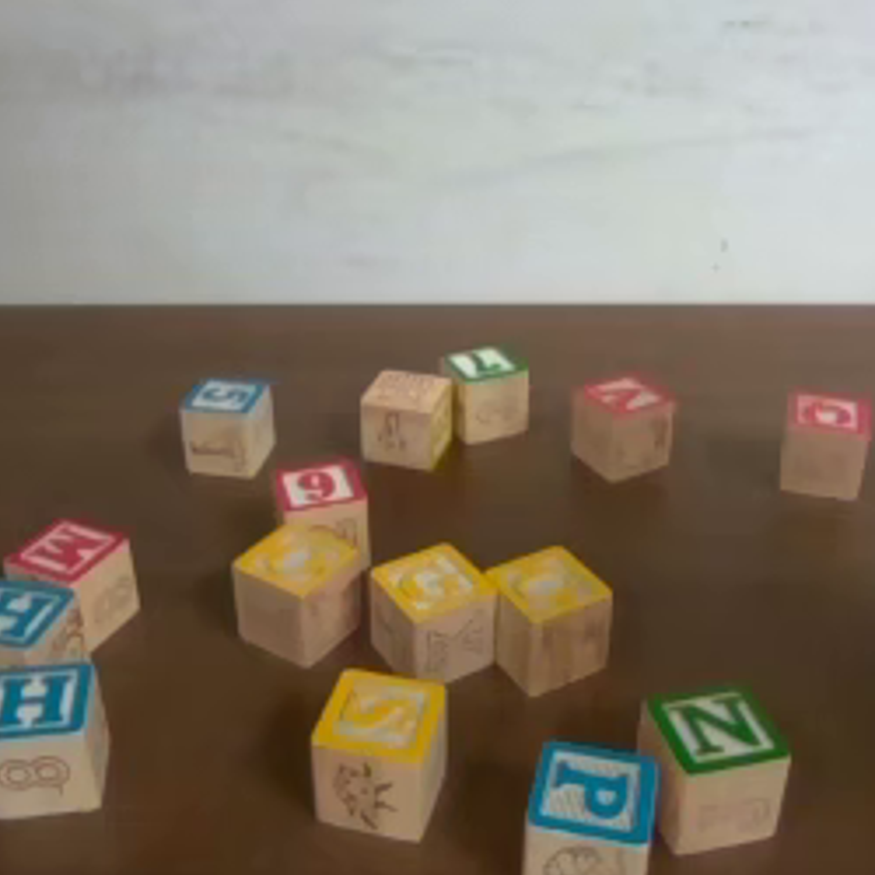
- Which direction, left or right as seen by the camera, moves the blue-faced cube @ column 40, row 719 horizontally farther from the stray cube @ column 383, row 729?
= left
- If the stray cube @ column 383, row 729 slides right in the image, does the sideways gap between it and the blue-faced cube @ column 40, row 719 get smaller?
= no
